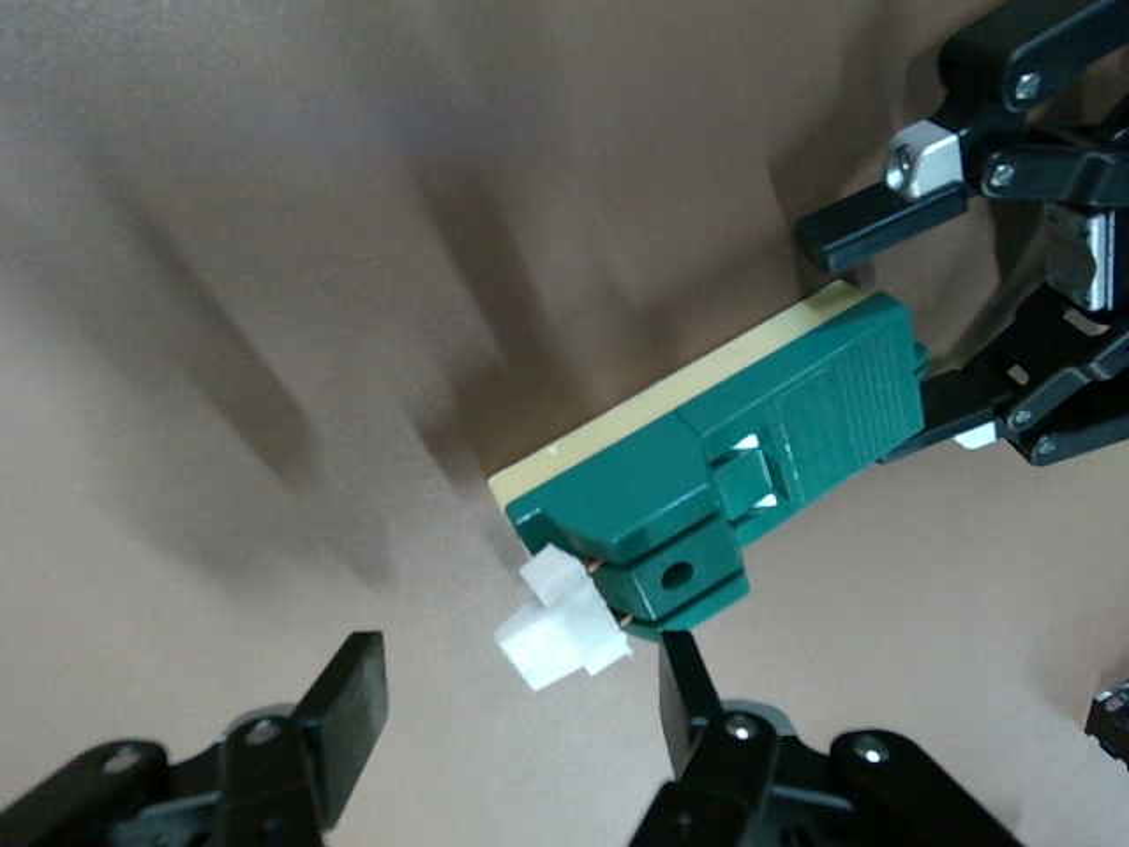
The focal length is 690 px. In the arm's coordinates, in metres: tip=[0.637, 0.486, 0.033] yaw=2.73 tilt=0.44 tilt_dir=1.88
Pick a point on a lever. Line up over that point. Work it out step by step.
Lever: pixel (561, 630)
Going straight down, the gripper lands at: (524, 674)
Error right in the picture ≈ 0.009 m
Error up in the picture ≈ 0.012 m
Picture right, in the arm's axes = (cos(yaw), sin(yaw)) = (cos(2.73), sin(2.73)) = (-0.916, 0.400)
Picture up, in the arm's axes = (-sin(yaw), cos(yaw)) = (-0.400, -0.916)
Move = error right × picture right + error up × picture up = 0.009 × (-0.916, 0.400) + 0.012 × (-0.400, -0.916) = (-0.013, -0.007) m
New position = tip + move = (0.637, 0.486) + (-0.013, -0.007) = (0.624, 0.479) m
Length of the move = √((-0.013)² + (-0.007)²) = 0.015 m
Already lined up (within 0.02 m)? 0.015 < 0.02, so yes
